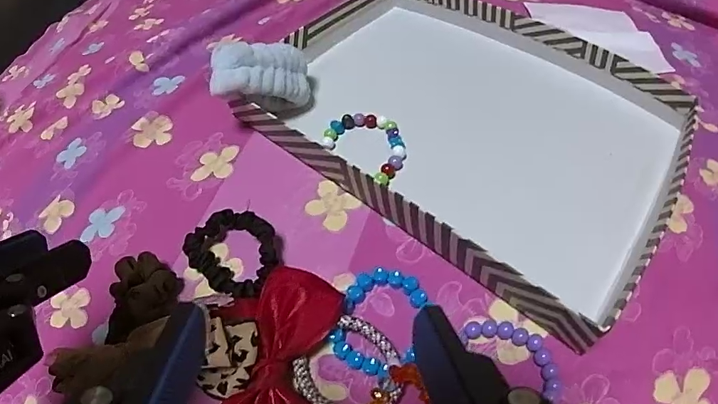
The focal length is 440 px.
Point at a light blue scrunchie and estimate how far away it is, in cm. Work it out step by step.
Position in the image: (261, 73)
Endpoints: (209, 74), (313, 81)
Apparent span = sqrt((313 - 209)**2 + (81 - 74)**2) = 104 px
Actual span ~ 8.3 cm
Distance from the camera = focal length * actual span / apparent span = 440 * 8.3 / 104 = 35.1 cm
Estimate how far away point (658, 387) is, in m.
0.162
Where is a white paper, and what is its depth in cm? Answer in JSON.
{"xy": [595, 27], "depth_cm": 35.4}
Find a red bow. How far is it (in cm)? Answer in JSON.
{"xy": [282, 376], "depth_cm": 21.2}
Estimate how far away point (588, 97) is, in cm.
29.7
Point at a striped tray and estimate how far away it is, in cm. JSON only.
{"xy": [396, 205], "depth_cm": 24.7}
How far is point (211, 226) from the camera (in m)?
0.288
